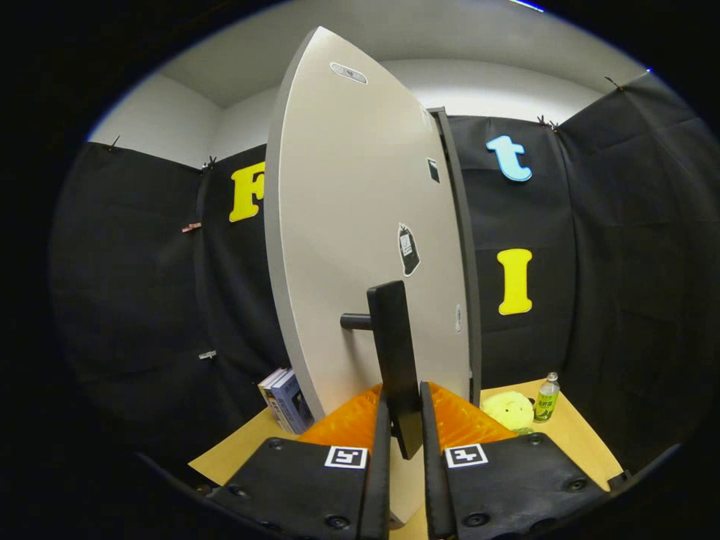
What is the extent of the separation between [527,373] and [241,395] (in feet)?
4.74

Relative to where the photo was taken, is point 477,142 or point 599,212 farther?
point 477,142

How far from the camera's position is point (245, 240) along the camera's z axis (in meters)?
0.98

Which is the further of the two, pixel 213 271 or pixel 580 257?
pixel 213 271

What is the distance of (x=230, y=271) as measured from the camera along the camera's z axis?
3.325 feet

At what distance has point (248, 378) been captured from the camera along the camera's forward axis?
1.05m

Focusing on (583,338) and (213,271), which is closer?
(583,338)

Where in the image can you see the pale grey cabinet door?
(355,247)

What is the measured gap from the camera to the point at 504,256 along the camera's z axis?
83.9 cm

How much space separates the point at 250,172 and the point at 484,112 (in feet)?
3.62

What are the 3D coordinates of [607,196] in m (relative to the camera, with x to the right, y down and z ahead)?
(0.886, -0.340, 0.516)

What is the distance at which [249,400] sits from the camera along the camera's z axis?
1.03m

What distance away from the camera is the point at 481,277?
867mm

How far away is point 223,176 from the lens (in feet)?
3.27

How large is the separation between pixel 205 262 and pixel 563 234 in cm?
164.4

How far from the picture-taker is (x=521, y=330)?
0.84m

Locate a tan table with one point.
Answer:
(581, 439)

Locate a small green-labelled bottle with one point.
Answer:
(547,398)

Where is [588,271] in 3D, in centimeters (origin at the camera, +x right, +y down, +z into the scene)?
(92.3, -0.8, 68.7)

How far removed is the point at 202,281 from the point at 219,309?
17.6cm

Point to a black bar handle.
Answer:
(394,359)
